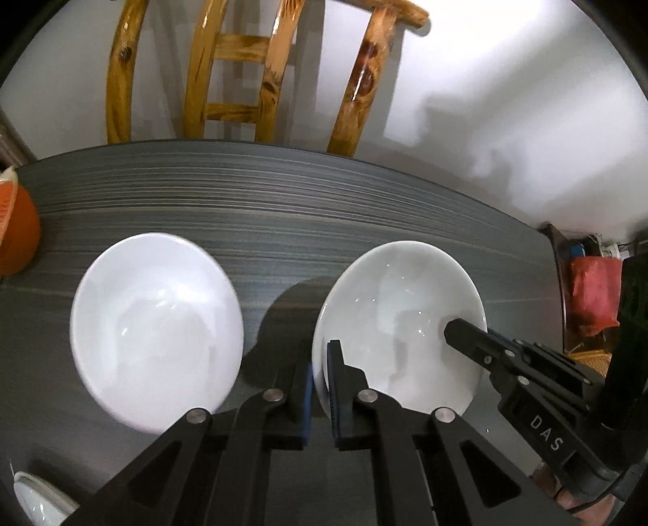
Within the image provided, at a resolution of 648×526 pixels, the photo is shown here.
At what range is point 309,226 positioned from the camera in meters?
0.21

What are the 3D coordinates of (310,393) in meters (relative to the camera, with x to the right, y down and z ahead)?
(-0.003, 0.041, 0.081)

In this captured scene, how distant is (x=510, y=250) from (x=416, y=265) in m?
0.32

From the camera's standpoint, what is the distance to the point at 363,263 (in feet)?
0.39

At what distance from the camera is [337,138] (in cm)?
28.8

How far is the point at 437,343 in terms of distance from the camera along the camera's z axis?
0.15 metres

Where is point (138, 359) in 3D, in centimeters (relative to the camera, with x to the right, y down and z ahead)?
(-11.8, 5.2, 12.4)

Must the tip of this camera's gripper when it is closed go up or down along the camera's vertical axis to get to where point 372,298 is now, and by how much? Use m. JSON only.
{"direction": "up", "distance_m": 0.024}

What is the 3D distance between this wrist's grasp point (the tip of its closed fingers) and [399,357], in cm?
5.9

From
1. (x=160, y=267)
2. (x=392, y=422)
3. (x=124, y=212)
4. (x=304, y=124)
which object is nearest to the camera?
(x=392, y=422)

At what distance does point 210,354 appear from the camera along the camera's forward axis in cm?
13.5

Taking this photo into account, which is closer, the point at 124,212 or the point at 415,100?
the point at 124,212

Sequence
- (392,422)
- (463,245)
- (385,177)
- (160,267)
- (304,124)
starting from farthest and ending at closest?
(304,124)
(463,245)
(385,177)
(160,267)
(392,422)

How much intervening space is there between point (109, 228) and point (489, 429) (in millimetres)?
490

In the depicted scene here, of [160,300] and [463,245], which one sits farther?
[463,245]

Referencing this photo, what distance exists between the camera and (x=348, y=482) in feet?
0.56

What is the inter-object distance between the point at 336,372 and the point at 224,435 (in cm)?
4.7

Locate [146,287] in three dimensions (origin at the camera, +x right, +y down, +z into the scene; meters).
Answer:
(-0.110, 0.005, 0.130)

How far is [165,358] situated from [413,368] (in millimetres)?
162

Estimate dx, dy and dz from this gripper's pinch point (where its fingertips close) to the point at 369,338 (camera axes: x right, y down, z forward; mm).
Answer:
(30, 1, 15)

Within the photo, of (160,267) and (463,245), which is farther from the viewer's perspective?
(463,245)

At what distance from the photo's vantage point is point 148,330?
13.7 centimetres

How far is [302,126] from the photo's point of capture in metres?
0.41

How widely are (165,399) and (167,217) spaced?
135 mm

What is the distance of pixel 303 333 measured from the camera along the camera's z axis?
18.7 cm

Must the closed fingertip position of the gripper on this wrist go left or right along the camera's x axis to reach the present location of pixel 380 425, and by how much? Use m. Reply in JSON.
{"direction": "right", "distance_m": 0.018}

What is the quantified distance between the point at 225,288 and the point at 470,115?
499 mm
